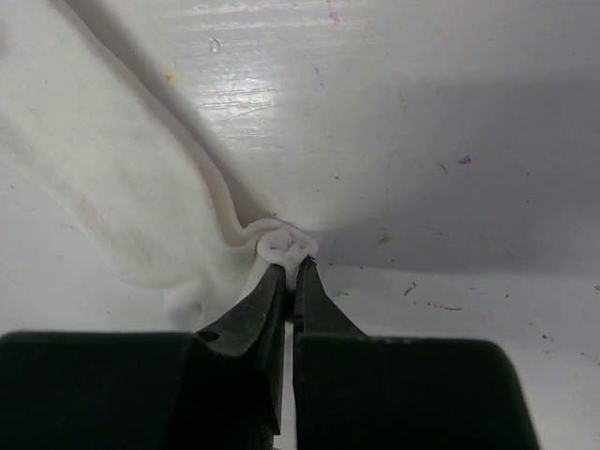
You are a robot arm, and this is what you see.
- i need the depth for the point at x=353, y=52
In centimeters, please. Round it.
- 10 cm
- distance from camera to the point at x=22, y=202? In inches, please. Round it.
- 8 in
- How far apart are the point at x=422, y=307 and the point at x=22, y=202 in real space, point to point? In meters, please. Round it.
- 0.21 m
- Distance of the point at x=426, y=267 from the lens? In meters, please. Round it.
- 0.14 m
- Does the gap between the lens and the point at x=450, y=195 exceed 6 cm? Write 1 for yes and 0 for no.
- 1
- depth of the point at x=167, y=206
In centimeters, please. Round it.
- 16 cm
